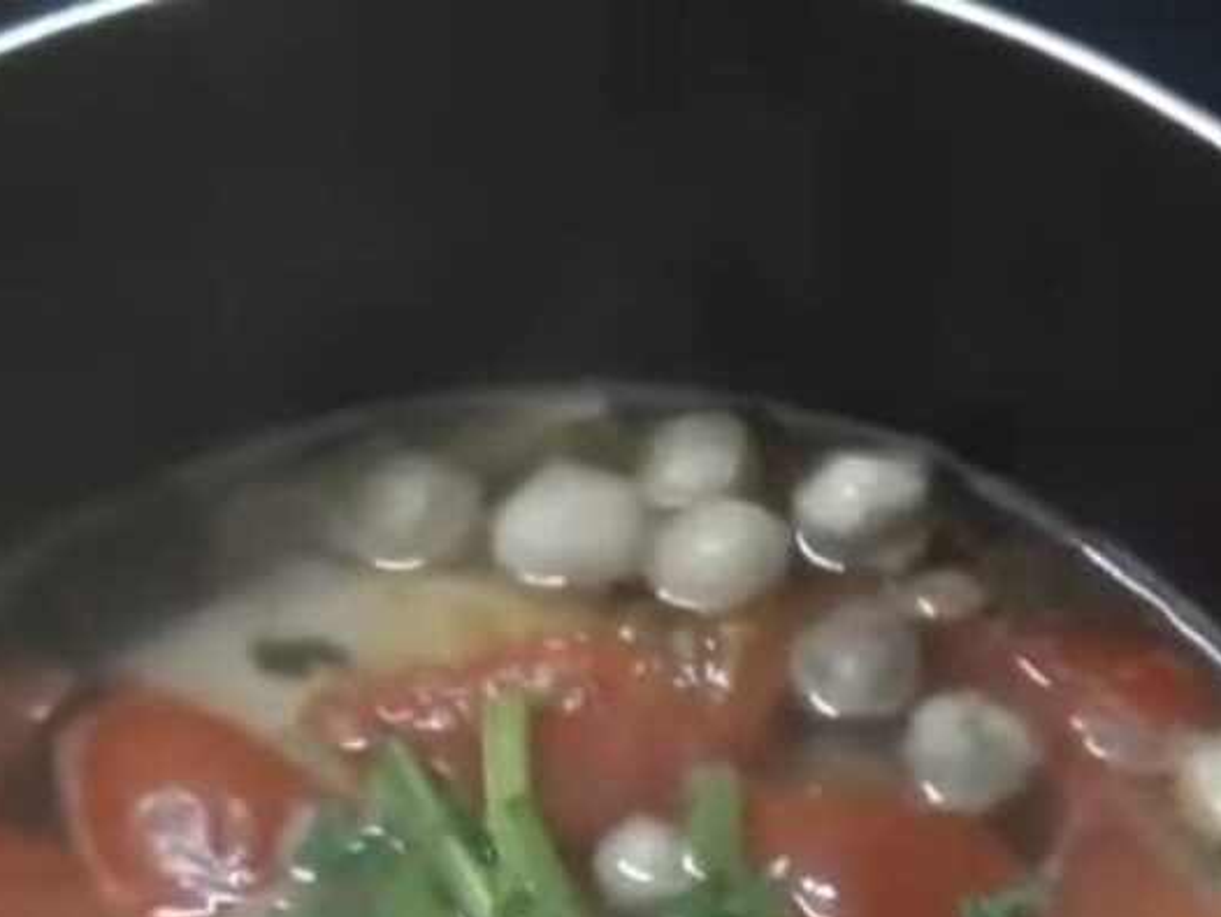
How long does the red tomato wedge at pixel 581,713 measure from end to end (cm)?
5.3 centimetres.
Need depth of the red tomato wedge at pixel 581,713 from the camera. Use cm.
71.4 centimetres.
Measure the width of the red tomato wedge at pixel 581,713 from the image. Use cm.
2.4 centimetres.
